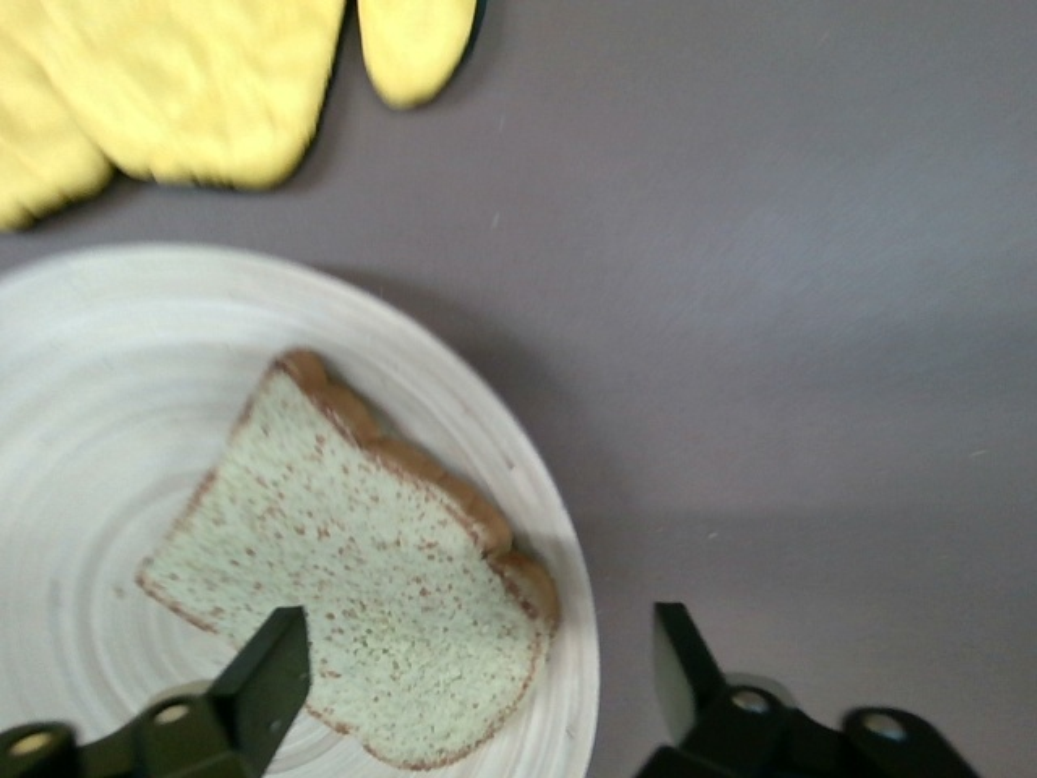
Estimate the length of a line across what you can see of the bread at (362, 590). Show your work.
Actual size ~ 14.0 cm
Edge pixels: (211, 480), (517, 704)
Apparent size = sqrt((517 - 211)**2 + (704 - 480)**2) = 379 px
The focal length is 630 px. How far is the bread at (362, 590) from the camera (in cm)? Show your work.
Distance from the camera = focal length * actual size / apparent size = 630 * 14.0 / 379 = 23.3 cm
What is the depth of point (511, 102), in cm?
23.9
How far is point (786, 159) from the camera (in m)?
0.236
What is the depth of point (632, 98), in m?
0.237
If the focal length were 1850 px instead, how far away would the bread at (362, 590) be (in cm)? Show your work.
Distance from the camera = focal length * actual size / apparent size = 1850 * 14.0 / 379 = 68.3 cm
